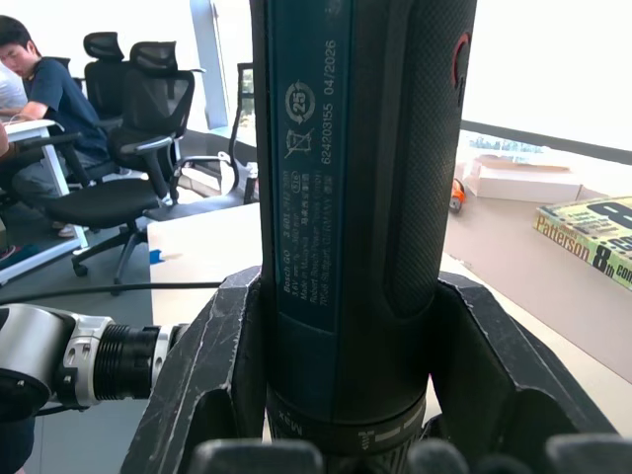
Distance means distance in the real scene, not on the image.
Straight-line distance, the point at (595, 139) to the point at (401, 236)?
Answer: Approximately 103.2cm.
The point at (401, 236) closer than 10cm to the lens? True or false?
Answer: true
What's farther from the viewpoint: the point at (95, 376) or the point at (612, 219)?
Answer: Probably the point at (612, 219).
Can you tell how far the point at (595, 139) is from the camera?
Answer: Depth: 86.3cm.
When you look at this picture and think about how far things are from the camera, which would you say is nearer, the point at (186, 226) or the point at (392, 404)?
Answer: The point at (392, 404) is closest.
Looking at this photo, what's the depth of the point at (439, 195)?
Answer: The point at (439, 195) sits about 6.4cm away.
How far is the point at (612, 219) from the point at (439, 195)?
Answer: I get 63.4cm.
